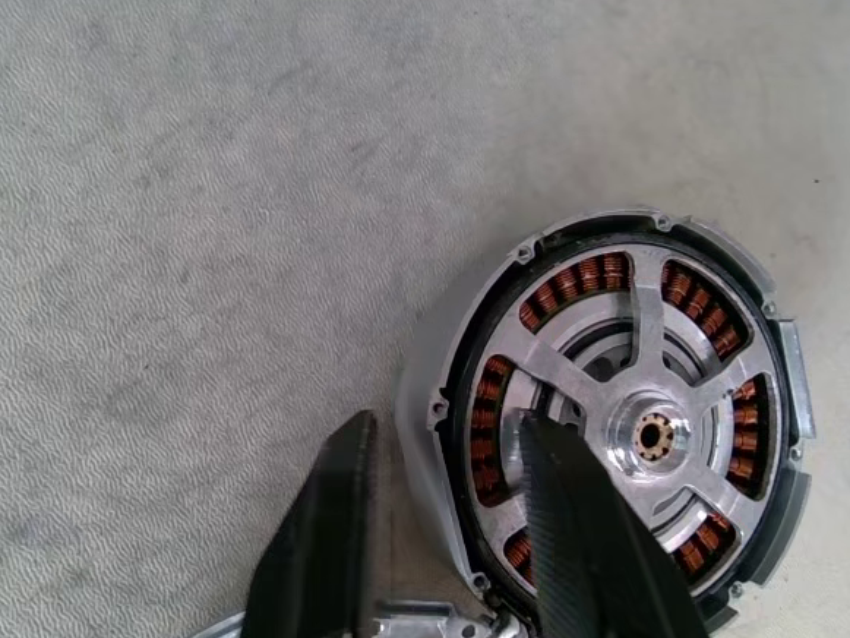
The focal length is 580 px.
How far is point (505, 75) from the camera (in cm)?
14.0
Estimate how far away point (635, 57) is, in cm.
15.5
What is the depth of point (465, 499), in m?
0.099
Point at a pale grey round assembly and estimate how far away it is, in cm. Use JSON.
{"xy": [626, 324], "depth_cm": 11.0}
